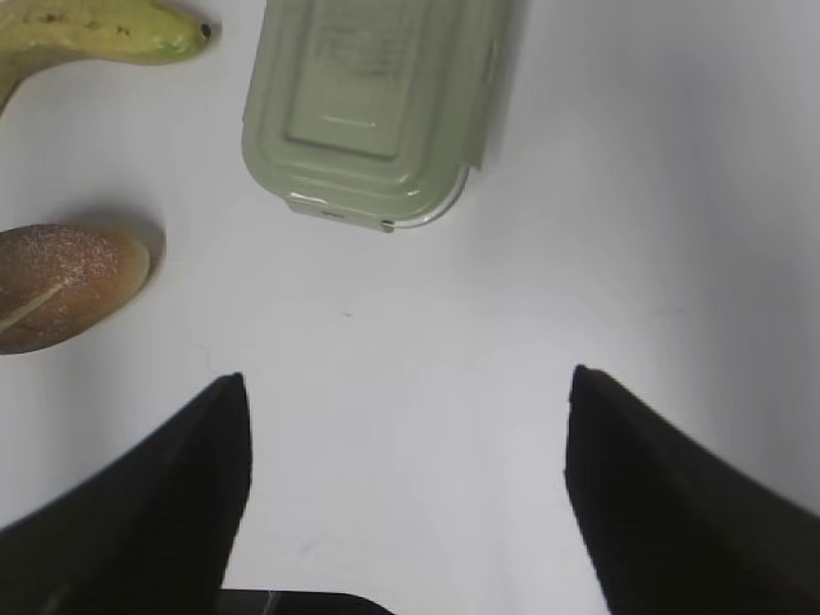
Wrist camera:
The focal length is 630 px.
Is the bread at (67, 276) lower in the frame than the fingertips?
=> No.
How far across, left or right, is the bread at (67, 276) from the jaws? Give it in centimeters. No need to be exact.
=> Left 16 cm.
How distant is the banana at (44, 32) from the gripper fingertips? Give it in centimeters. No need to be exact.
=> 33 cm.
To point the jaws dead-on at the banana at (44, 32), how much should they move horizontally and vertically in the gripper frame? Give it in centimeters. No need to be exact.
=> Left 19 cm; up 6 cm.
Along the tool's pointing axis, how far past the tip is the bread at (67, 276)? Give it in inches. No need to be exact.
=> 7 in.
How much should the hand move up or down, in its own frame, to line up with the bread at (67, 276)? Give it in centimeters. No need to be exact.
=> Down 5 cm.
